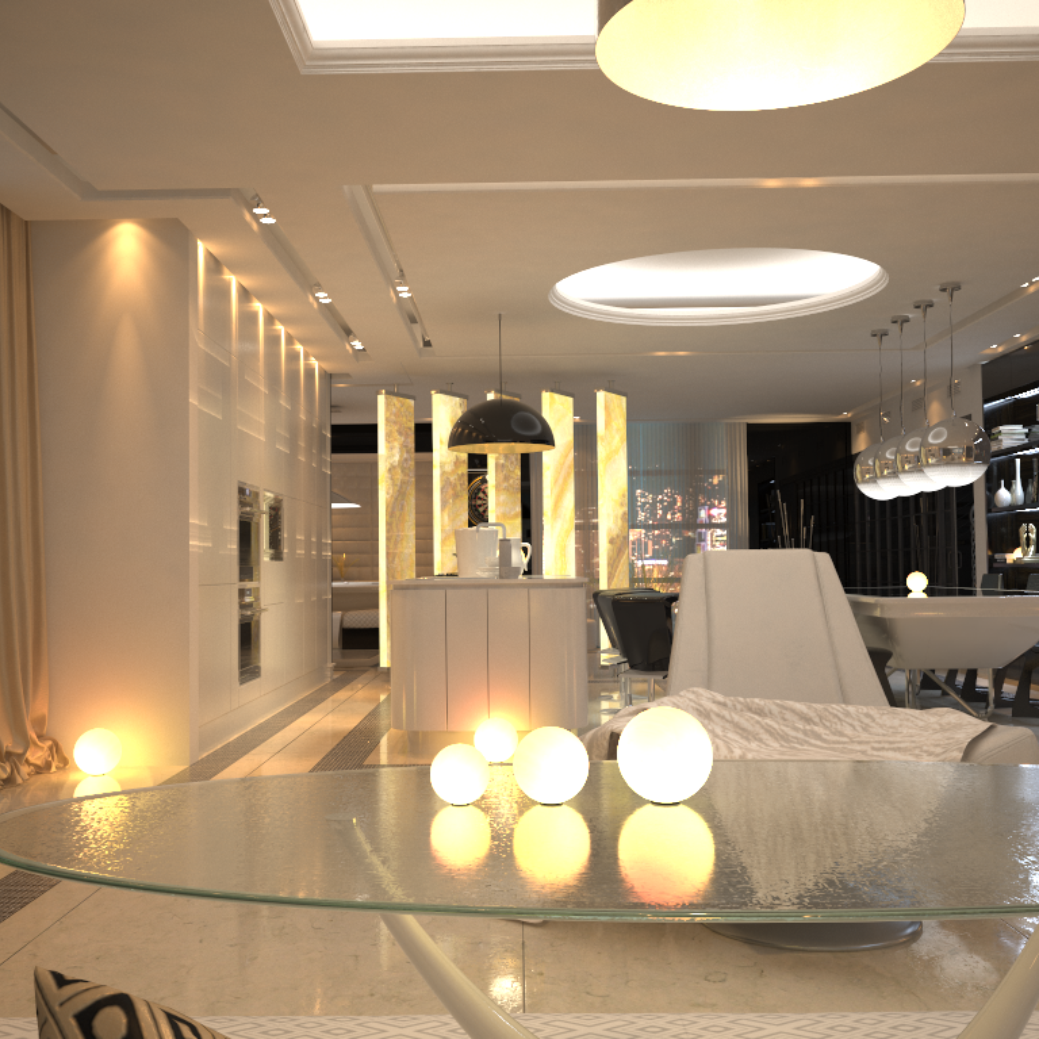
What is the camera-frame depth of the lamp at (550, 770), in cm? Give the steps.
Edge pixels: (550, 726), (550, 804)
Physical size across the view: about 11.9 cm
Size in pixels = 804 - 726 = 78 px
Focal length: about 1200 px
Depth = focal length * physical size / size in pixels = 1200 * 11.9 / 78 = 183.1 cm
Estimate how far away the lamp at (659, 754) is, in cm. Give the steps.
Edge pixels: (664, 706), (664, 803)
Physical size across the view: about 14.8 cm
Size in pixels = 803 - 706 = 97 px
Depth = focal length * physical size / size in pixels = 1200 * 14.8 / 97 = 183.1 cm
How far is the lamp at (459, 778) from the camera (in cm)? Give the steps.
Edge pixels: (459, 743), (459, 805)
Physical size across the view: about 9.5 cm
Size in pixels = 805 - 743 = 62 px
Depth = focal length * physical size / size in pixels = 1200 * 9.5 / 62 = 183.9 cm
